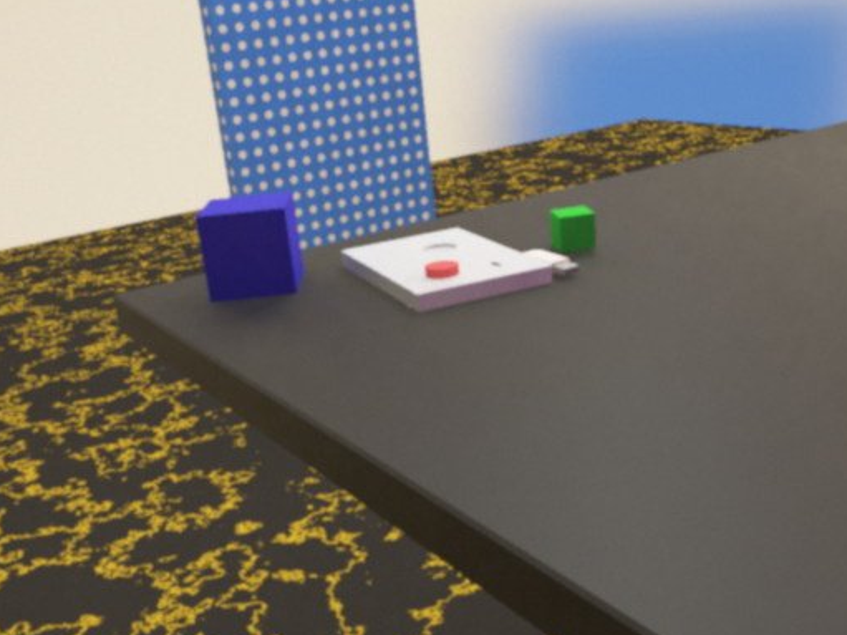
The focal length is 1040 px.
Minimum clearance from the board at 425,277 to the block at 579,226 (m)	0.04
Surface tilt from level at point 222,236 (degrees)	90
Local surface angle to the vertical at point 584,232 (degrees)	0
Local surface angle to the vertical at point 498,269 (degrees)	88
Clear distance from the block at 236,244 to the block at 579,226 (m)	0.19
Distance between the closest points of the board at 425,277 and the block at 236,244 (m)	0.03
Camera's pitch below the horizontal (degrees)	18
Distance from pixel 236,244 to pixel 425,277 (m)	0.13
